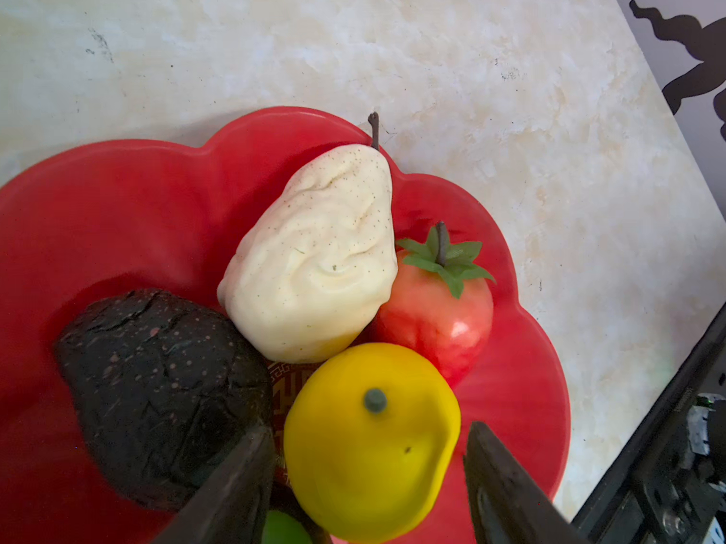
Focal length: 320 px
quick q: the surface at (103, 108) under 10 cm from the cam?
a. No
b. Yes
a.

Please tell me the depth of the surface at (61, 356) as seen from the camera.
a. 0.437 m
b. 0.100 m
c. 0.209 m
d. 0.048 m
b.

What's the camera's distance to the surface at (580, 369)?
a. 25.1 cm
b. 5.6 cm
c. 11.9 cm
a.

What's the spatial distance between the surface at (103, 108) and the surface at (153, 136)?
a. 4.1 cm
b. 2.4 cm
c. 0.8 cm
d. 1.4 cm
b.

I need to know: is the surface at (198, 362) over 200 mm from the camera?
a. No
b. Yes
a.

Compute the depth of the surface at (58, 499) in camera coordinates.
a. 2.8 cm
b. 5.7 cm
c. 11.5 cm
c.

